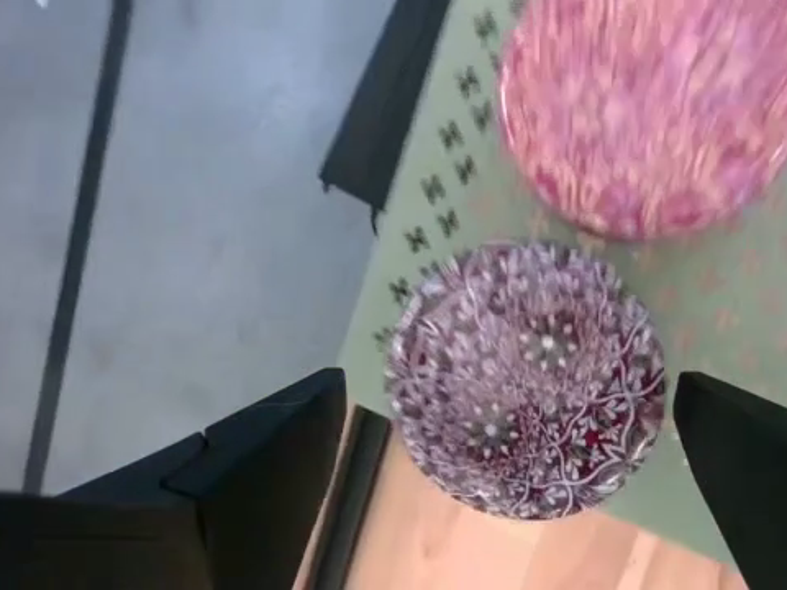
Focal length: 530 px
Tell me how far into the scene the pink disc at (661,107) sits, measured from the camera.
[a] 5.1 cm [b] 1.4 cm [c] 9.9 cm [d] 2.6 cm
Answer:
[c] 9.9 cm
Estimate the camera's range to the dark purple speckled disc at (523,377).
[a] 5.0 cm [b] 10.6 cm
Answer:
[b] 10.6 cm
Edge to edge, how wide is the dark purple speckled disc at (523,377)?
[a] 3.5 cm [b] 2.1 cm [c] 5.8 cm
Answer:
[c] 5.8 cm
